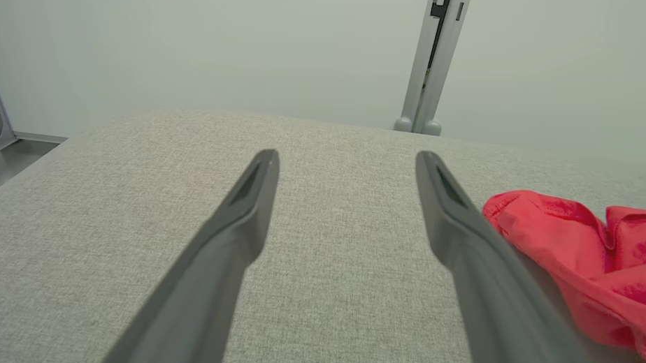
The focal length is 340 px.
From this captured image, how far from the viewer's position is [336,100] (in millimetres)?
747

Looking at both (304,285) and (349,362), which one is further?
(304,285)

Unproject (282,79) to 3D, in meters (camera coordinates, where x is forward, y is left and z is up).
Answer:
(0.725, 0.085, 0.221)

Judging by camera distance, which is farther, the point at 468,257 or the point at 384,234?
the point at 384,234

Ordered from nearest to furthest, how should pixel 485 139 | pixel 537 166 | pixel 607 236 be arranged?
pixel 607 236 → pixel 537 166 → pixel 485 139

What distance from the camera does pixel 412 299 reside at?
0.23m

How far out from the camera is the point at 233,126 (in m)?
0.40

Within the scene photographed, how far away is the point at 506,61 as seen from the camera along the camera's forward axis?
670 millimetres

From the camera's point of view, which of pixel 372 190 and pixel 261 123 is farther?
pixel 261 123

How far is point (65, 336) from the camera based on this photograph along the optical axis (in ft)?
0.65

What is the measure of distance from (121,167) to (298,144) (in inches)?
6.74

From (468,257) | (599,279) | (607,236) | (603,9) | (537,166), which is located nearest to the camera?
(468,257)

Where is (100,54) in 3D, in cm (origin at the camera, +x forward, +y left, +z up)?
(71.2, 47.8, 27.3)

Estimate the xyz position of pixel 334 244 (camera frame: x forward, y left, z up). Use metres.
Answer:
(0.259, -0.009, -0.046)

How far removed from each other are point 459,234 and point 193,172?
285 mm

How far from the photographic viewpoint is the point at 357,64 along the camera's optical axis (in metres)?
0.70

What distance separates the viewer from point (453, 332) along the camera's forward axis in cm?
21.4

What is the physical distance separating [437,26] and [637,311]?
1.977 feet

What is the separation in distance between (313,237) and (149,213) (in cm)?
13.0

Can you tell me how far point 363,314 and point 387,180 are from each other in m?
0.14

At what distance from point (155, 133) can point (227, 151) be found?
0.315 feet

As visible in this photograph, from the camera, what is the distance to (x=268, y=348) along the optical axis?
20.0cm

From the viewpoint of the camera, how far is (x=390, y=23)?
64.3 centimetres
